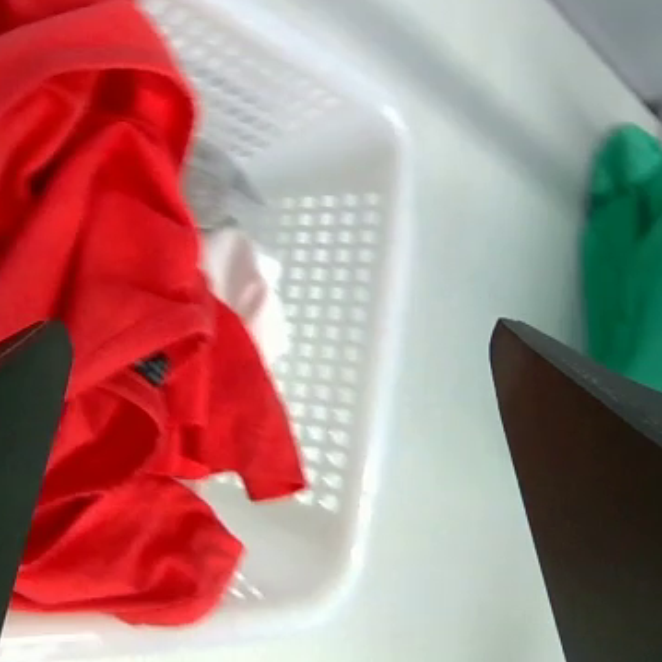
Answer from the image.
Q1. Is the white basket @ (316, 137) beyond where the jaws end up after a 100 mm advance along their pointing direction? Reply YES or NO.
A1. YES.

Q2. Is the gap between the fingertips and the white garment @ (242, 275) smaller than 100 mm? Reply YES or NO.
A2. NO.

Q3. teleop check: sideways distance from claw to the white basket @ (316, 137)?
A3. Right 18 mm.

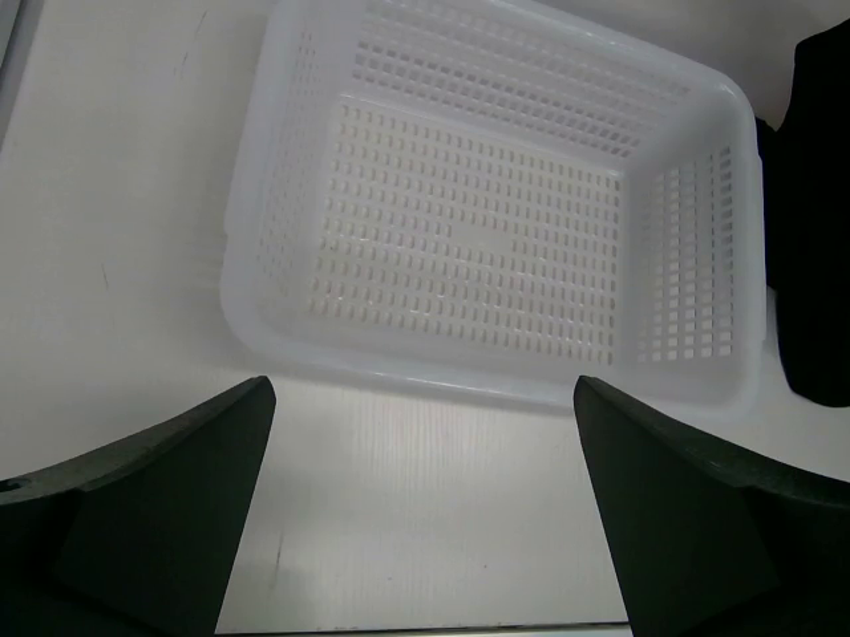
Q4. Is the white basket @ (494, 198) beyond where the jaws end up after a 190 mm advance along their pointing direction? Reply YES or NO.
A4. YES.

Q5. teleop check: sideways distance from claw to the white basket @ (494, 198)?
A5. Right 56 mm.

